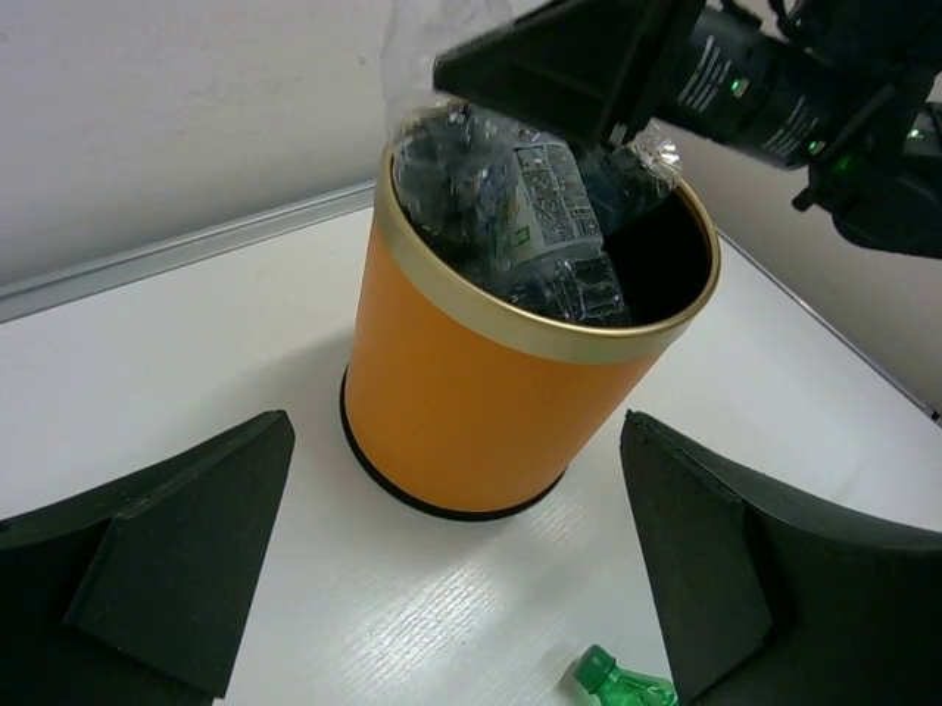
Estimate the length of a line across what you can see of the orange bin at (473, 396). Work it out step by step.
True size ≈ 20.9 cm
Opposite edges: (356, 327), (655, 361)
Size in pixels = √((655 - 356)² + (361 - 327)²) = 301 px
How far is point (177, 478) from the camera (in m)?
0.10
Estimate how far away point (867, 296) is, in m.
0.83
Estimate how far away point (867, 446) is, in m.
0.68
